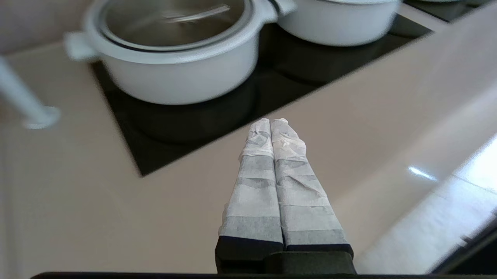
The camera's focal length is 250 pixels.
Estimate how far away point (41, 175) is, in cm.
39.6
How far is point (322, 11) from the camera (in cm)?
56.0
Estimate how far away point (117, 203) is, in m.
0.374
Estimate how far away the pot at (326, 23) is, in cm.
62.8
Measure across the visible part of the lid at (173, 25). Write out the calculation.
Physical size: about 25.6 cm
Endpoints: (99, 25), (239, 25)
Apparent size = 239 - 99 = 140 px
